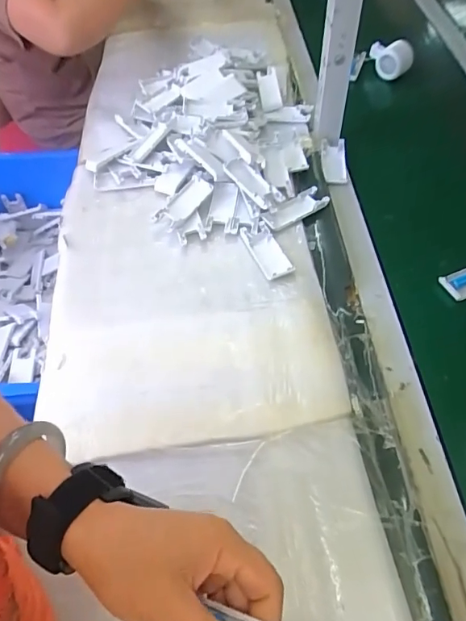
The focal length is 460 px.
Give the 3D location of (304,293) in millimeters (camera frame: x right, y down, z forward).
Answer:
(94, -23, 607)

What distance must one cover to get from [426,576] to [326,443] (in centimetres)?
14.7

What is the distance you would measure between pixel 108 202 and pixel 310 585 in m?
0.598

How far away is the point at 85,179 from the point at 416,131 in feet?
2.610

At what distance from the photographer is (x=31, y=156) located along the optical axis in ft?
3.023

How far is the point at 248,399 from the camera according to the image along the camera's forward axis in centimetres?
51.9

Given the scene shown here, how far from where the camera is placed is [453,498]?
0.468 meters

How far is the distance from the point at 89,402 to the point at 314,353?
26.5 cm

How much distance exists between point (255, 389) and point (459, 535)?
0.808ft

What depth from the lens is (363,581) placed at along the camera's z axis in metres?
0.420

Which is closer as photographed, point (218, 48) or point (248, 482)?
point (248, 482)

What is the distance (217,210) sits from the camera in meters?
0.700

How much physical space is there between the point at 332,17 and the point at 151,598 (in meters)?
0.752

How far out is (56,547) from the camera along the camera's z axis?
26.0 centimetres

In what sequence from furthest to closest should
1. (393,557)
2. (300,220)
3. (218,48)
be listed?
(218,48)
(300,220)
(393,557)

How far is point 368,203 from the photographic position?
46.32 inches

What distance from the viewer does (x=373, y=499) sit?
18.28 inches

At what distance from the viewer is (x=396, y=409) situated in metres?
0.524

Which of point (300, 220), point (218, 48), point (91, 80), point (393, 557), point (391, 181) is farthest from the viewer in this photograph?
point (391, 181)

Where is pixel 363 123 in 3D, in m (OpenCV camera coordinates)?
(0.300, -0.430, 1.059)

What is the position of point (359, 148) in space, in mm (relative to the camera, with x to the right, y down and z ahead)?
(296, -377, 1072)

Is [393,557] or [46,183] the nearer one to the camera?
[393,557]

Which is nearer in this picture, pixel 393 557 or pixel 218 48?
pixel 393 557
